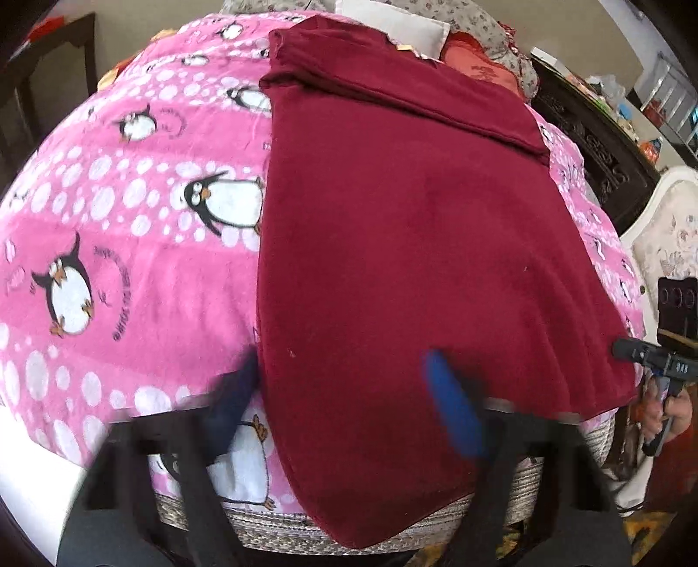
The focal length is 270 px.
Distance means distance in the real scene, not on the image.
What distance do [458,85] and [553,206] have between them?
20.7 centimetres

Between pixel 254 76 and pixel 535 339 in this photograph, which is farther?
pixel 254 76

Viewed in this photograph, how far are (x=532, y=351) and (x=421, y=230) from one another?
0.365 feet

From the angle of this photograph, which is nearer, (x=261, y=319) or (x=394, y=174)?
(x=261, y=319)

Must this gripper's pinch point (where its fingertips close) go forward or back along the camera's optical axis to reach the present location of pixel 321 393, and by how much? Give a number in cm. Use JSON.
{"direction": "back", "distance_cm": 2.1}

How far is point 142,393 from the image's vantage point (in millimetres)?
89

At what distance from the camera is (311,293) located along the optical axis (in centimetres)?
12.7

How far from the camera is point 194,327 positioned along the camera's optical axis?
0.110 metres

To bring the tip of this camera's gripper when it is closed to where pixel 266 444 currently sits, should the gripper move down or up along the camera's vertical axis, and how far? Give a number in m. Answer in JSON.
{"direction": "down", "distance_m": 0.034}

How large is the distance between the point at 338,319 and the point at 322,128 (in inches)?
6.09

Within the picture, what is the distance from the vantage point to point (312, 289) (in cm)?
12.9

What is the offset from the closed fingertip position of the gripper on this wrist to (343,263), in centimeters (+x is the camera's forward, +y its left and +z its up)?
(0.9, 0.0, 4.6)

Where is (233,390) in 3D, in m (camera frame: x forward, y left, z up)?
(0.084, 0.040, -0.037)

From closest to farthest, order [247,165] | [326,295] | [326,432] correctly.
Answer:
[326,432], [326,295], [247,165]

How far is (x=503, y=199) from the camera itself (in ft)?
0.660

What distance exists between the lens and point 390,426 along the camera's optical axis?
0.359 ft

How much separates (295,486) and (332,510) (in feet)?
0.066

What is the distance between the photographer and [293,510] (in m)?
0.088

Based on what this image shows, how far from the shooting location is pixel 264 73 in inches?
8.51

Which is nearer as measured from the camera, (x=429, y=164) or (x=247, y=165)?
(x=247, y=165)

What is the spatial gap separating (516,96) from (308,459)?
52.1cm

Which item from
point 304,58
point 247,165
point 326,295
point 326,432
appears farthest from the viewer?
point 304,58

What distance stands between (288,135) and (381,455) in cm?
20.9

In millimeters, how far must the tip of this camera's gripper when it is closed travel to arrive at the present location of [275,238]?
69

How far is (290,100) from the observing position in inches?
7.67

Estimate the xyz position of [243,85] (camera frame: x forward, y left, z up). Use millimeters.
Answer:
(197, 100, 197)

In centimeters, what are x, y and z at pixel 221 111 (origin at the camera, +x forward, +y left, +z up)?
(17.5, 10.4, 14.7)
